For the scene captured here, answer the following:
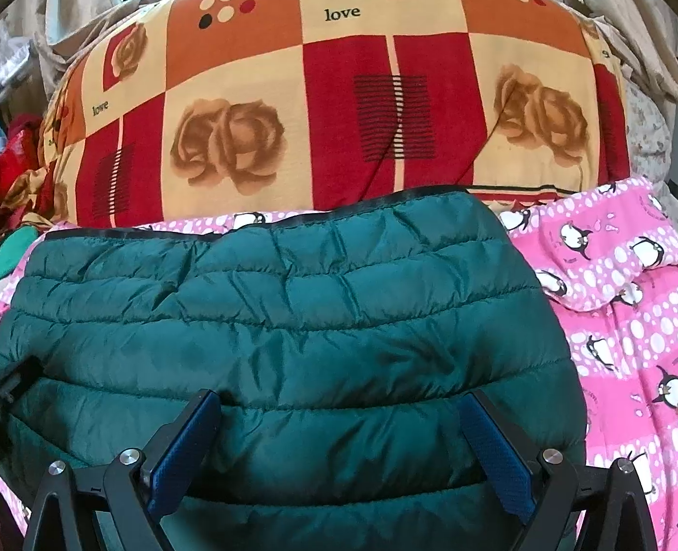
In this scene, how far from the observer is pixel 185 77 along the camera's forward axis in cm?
38.6

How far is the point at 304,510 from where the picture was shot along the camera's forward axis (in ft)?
0.277

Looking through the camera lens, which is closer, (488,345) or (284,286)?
(488,345)

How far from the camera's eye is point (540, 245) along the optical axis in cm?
33.3

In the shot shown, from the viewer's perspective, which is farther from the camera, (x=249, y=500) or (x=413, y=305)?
(x=413, y=305)

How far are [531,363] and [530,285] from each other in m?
0.053

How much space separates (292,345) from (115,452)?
10.1 centimetres

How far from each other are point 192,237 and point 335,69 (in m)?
0.333

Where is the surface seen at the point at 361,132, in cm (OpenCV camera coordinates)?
(3.1, -20.2, 38.6)

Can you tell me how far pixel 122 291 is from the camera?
153 mm

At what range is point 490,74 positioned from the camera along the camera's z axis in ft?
1.118

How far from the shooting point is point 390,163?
0.391 metres

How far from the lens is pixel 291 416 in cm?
10.9

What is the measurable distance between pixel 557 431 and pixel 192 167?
524 mm

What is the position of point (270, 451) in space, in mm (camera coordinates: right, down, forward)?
(-26, 67, 98)

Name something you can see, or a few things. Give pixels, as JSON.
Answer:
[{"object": "pink penguin sheet", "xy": [648, 353]}]

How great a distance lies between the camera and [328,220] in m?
0.209

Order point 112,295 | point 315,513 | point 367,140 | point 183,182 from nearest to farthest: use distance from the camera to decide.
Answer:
point 315,513 → point 112,295 → point 367,140 → point 183,182
